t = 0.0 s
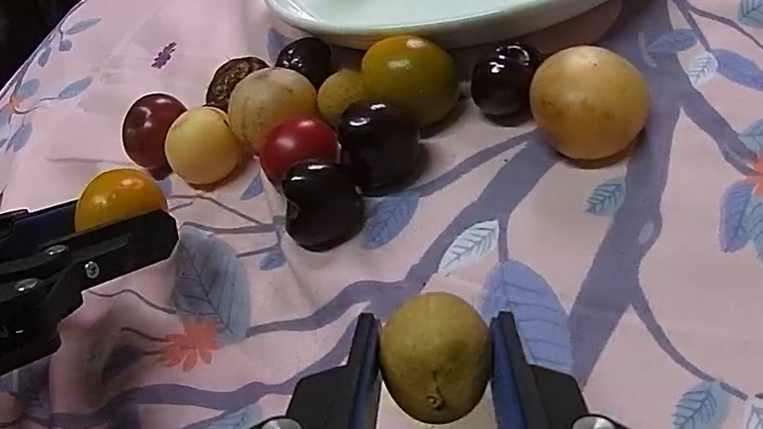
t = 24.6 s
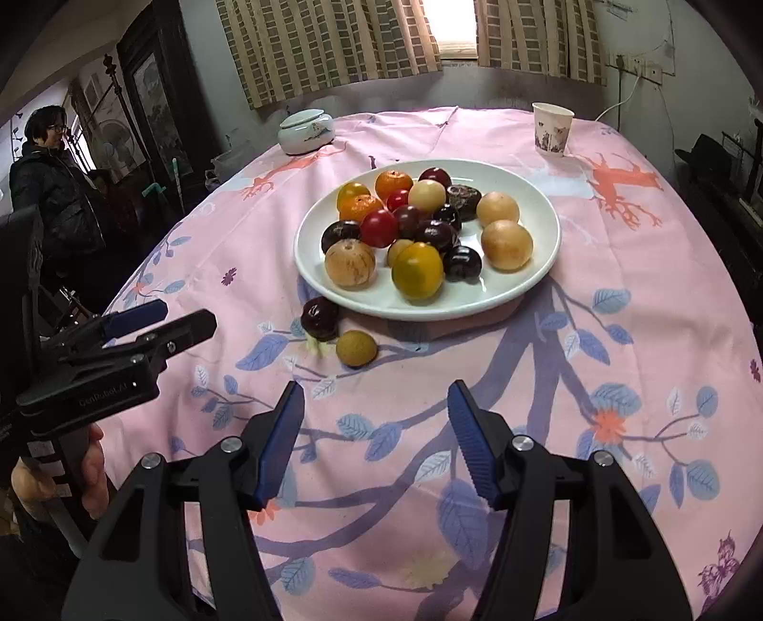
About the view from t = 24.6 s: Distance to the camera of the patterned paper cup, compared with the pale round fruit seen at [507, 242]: farther.
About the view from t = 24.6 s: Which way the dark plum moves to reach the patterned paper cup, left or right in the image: right.
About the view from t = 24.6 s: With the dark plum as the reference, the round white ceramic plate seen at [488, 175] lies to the right in the picture.
